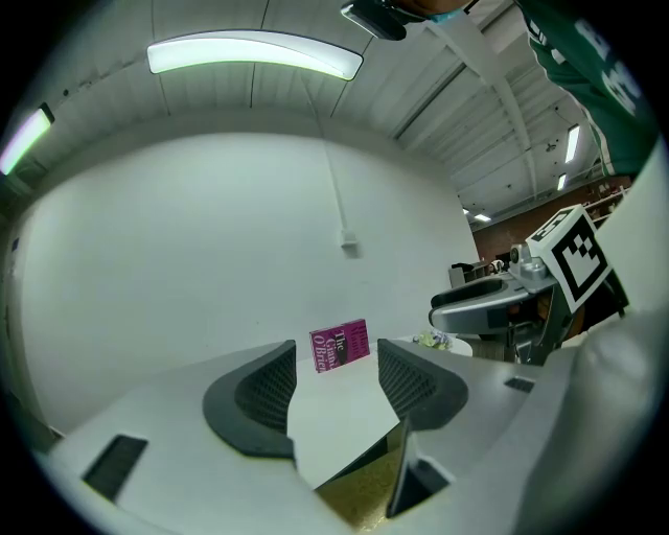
Estimate depth: pixel (264, 378).
Answer:
Pixel (264, 378) sits about 74 millimetres away.
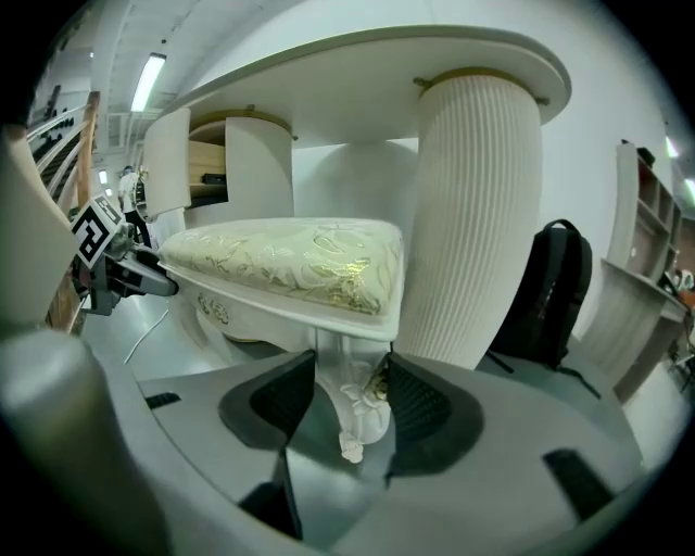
Estimate depth: pixel (286, 201).
Answer:
Pixel (286, 201) sits about 480 millimetres away.
